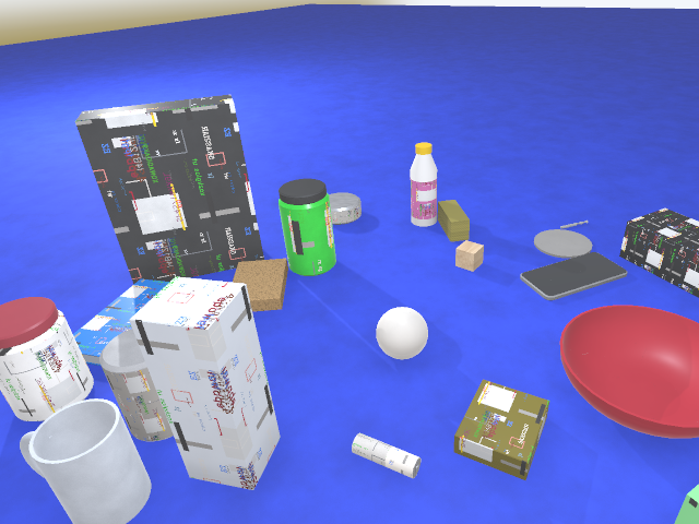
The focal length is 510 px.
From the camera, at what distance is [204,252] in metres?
0.856

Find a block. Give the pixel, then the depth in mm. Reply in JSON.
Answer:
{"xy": [453, 221], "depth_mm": 887}

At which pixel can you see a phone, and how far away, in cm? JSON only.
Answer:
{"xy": [572, 275], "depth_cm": 76.7}

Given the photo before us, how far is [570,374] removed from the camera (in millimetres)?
530

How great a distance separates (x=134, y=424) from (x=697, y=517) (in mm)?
531

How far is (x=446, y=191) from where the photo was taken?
1098 mm

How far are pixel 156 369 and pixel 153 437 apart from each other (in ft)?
0.523

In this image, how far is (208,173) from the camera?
794 mm

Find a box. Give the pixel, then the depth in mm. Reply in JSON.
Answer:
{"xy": [263, 282], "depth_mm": 799}

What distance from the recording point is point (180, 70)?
2620 mm

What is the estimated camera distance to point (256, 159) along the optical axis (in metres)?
1.365

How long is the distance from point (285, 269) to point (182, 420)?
1.264 ft

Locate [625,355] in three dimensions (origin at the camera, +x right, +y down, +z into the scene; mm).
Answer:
(345, 117, 609)

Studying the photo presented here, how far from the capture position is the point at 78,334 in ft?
2.397

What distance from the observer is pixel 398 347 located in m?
0.616

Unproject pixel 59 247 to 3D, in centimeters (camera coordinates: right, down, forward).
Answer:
(-55.0, -2.8, 100.7)

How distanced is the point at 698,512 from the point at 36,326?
0.645 metres
